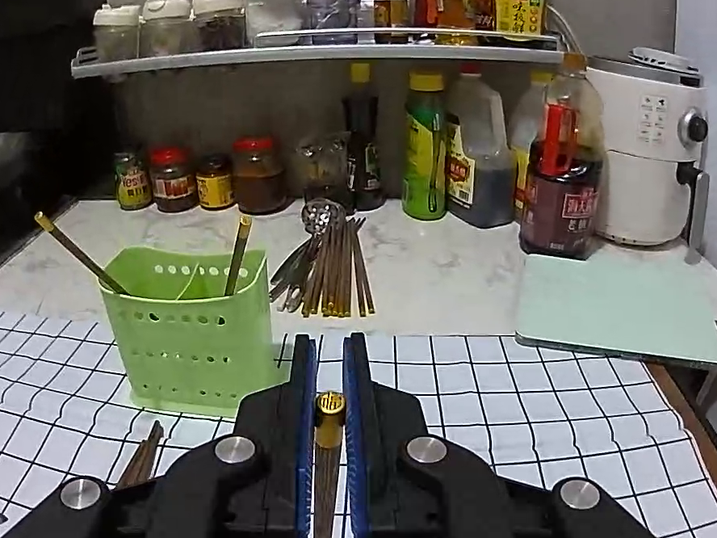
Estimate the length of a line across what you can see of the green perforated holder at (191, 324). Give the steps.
Real size ≈ 15.3 cm
Edges: (179, 252), (207, 415)
Size in the image = sqrt((207 - 179)^2 + (415 - 252)^2) = 165 px
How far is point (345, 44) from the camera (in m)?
0.686
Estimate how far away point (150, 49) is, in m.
0.739
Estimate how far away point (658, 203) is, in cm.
64.4
